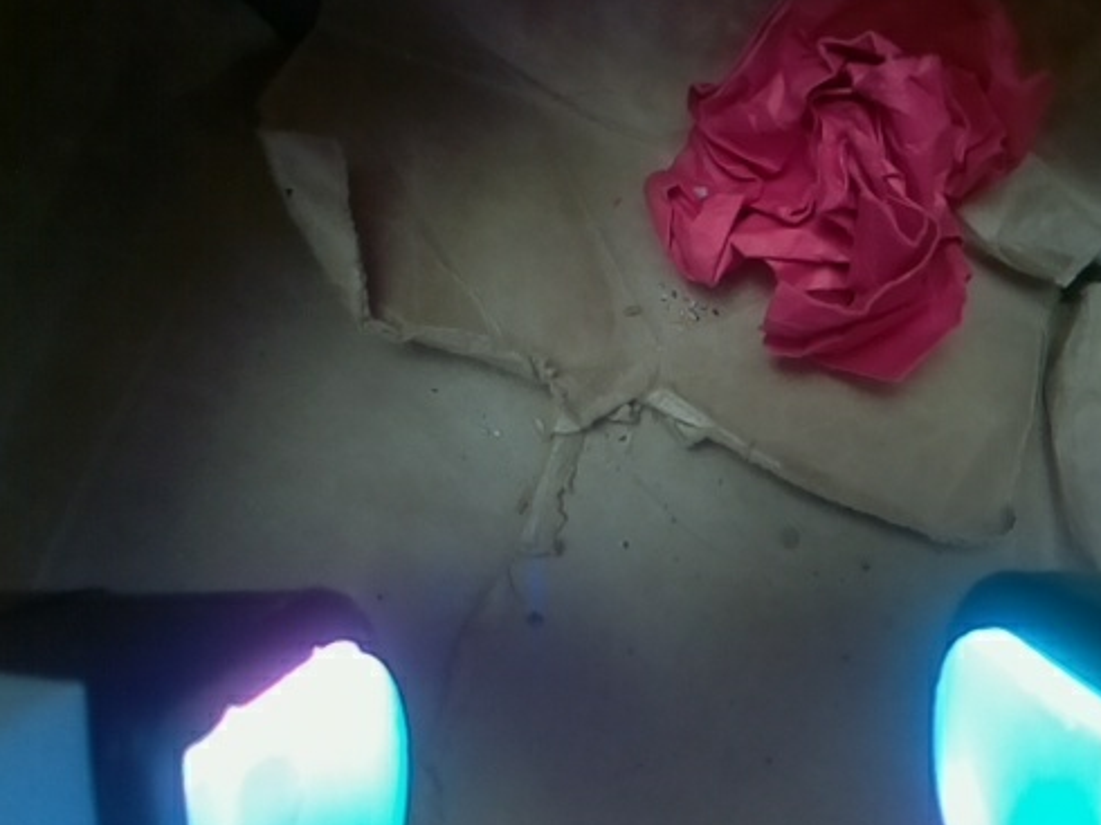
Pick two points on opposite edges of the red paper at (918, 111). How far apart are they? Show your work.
Real size ≈ 5.3 cm
Edges: (768, 265), (1007, 20)
Size in the image = sqrt((1007 - 768)^2 + (265 - 20)^2) = 342 px
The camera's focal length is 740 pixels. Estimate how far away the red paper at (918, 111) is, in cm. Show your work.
Depth = focal length * real size / size in the image = 740 * 5.3 / 342 = 11.5 cm
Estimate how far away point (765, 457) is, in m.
0.136
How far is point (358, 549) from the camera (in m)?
0.119
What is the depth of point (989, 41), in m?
0.111
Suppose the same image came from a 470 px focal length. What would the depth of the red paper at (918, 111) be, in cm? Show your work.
Depth = focal length * real size / size in the image = 470 * 5.3 / 342 = 7.3 cm
